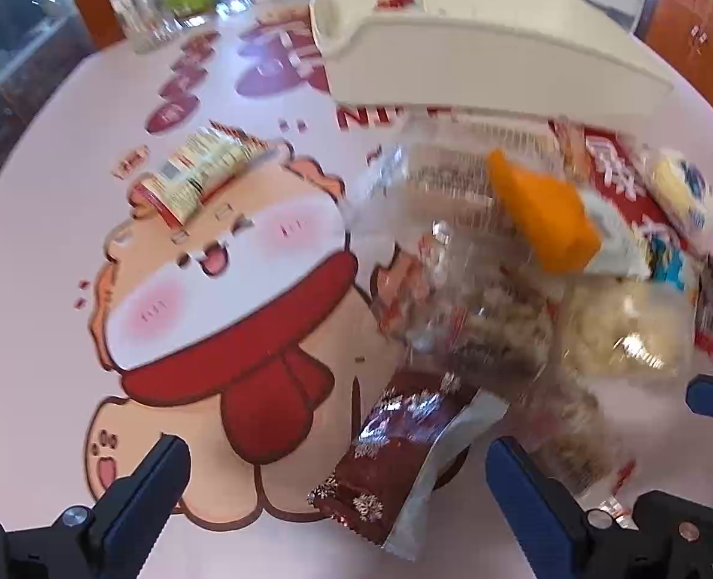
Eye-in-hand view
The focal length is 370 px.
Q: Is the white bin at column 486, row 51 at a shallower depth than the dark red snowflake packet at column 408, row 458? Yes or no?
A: no
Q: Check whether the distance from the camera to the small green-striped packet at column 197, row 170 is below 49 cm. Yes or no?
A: yes
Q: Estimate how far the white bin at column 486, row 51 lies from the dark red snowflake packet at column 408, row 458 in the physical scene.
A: Somewhere around 258 mm.
